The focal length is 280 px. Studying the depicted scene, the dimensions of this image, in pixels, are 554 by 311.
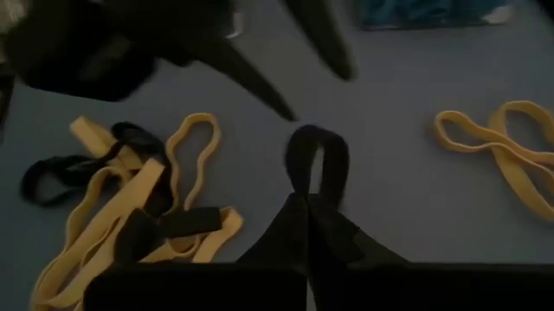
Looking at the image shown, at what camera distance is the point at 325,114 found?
0.328 m

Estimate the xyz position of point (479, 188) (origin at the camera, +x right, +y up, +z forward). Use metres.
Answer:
(0.205, -0.032, 0.286)

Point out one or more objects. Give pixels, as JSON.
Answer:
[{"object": "black rubber band", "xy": [316, 160]}]

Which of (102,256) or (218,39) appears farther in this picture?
(102,256)

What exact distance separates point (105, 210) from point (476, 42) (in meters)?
0.485

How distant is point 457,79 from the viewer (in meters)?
0.347

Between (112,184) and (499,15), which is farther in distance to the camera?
(499,15)

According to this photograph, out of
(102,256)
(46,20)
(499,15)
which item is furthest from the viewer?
(499,15)

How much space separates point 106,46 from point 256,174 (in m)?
0.188

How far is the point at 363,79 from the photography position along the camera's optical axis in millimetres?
349

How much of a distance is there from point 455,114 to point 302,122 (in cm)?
16.8

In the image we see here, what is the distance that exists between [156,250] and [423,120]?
1.026ft

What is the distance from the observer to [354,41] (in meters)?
0.377

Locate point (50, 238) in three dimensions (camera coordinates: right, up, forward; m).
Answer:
(-0.222, -0.078, 0.271)

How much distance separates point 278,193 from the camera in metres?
0.288

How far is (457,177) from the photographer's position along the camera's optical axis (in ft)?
0.955

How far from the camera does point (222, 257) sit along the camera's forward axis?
0.859 ft

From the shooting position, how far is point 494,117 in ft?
1.019
